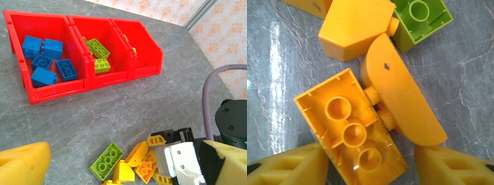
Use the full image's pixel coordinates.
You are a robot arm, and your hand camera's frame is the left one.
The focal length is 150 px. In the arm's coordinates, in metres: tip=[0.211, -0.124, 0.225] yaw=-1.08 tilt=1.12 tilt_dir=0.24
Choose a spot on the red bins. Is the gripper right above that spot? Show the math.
Red bins: pixel (58, 90)
Where the gripper would land: (66, 178)
Gap right in the picture ~ -0.051 m
Gap up in the picture ~ 0.143 m
Picture right, in the arm's axes = (cos(yaw), sin(yaw)) = (cos(-1.08), sin(-1.08)) = (0.471, -0.882)
Picture up, in the arm's axes = (-sin(yaw), cos(yaw)) = (0.882, 0.471)
Move = gap right * picture right + gap up * picture up = -0.051 * (0.471, -0.882) + 0.143 * (0.882, 0.471) = (0.102, 0.112) m
Goal = tip + move = (0.211, -0.124) + (0.102, 0.112) = (0.313, -0.012) m
Length of the move = sqrt(0.102**2 + 0.112**2) = 0.151 m
Lined up (within 0.02 m)? 0.151 >= 0.02, so no
